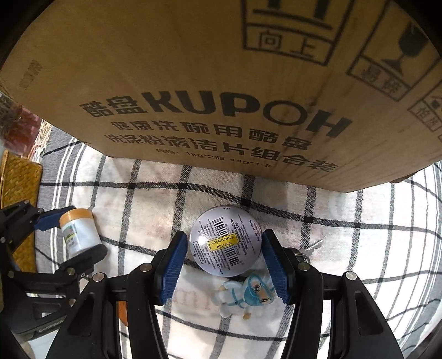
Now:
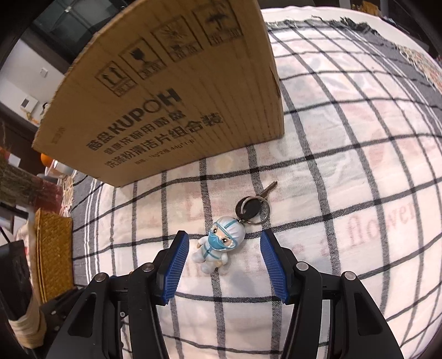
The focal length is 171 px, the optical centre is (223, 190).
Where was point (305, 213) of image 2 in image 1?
hidden
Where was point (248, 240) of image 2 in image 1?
hidden
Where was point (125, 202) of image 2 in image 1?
[117, 182]
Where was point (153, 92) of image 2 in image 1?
[319, 102]
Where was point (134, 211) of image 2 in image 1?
[129, 202]
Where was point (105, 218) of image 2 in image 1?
[83, 190]
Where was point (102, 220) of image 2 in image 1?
[79, 190]
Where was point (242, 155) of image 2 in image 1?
[300, 193]
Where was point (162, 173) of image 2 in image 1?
[183, 166]
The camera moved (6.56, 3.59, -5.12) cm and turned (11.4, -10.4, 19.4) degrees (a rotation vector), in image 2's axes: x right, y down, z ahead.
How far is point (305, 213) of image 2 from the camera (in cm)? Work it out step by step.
Same point in image 1: hidden, so can't triangulate
Estimated depth ≈ 12.7 cm
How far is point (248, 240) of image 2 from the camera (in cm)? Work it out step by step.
Same point in image 1: hidden, so can't triangulate
Estimated depth ≈ 13.7 cm
